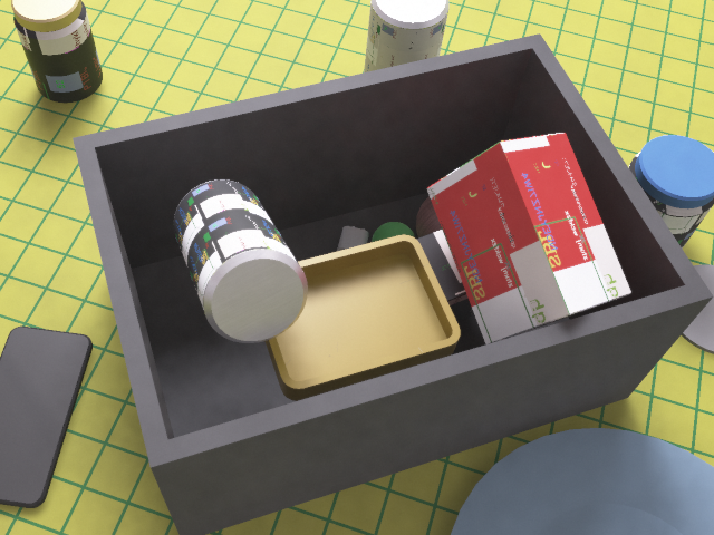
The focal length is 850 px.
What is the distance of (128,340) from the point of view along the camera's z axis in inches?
20.83

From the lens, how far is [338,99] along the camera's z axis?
0.660 metres

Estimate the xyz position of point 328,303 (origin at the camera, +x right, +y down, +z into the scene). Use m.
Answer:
(-0.021, 0.026, 0.616)

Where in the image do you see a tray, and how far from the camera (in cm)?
[364, 319], 61.1 cm

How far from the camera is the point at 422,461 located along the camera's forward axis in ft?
2.200

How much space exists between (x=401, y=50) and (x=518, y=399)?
0.364 meters

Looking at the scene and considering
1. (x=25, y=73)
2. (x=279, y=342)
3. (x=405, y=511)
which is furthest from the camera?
(x=25, y=73)

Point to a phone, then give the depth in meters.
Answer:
[23, 418], 0.665 meters

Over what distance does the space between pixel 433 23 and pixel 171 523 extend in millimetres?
494

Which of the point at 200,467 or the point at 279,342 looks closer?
the point at 200,467

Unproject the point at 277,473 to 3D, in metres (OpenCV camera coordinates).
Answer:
(-0.054, 0.139, 0.573)

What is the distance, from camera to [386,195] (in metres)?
0.796

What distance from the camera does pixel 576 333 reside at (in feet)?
1.816

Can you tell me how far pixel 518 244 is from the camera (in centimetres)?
56.9

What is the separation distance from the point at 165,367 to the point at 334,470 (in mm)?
180

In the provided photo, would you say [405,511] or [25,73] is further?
[25,73]

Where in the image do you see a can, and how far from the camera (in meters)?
(239, 262), 0.501 meters

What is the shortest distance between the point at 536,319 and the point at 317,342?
0.151 m

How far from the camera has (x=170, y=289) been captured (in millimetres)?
742

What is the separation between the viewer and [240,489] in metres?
0.576
